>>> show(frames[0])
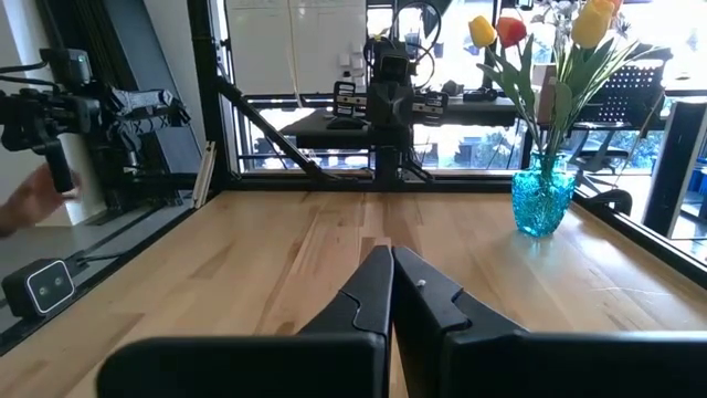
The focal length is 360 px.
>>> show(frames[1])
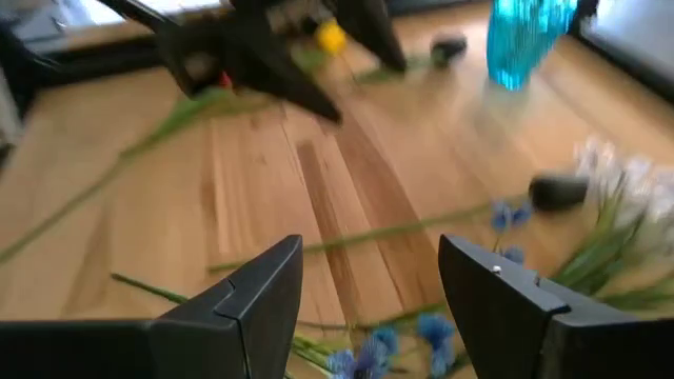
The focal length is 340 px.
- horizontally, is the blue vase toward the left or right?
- Right
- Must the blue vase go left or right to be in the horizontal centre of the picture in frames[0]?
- Left
